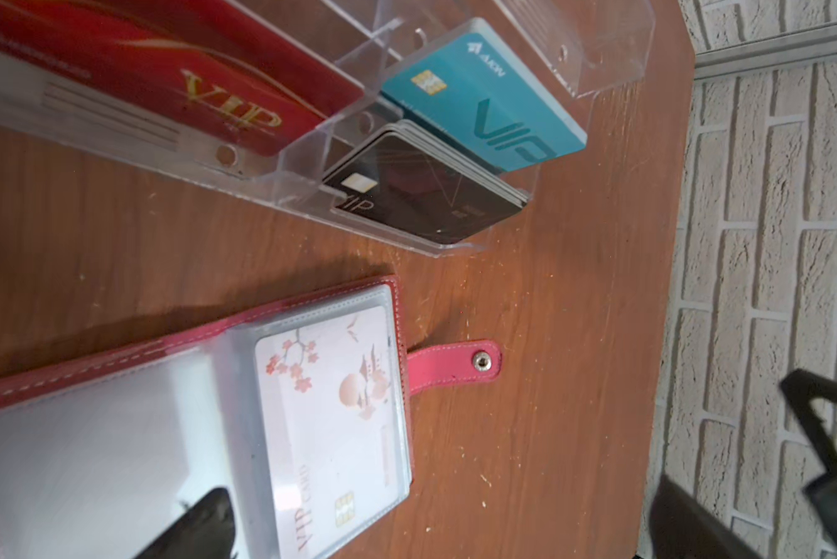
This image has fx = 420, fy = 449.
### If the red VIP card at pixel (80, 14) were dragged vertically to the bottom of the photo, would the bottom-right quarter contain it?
No.

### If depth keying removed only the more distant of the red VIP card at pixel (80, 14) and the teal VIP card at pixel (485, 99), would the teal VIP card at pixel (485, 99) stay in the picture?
No.

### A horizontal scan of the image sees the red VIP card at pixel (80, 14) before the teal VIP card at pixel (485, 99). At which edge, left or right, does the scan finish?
Right.

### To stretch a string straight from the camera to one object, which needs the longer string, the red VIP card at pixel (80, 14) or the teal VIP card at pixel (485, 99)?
The teal VIP card.

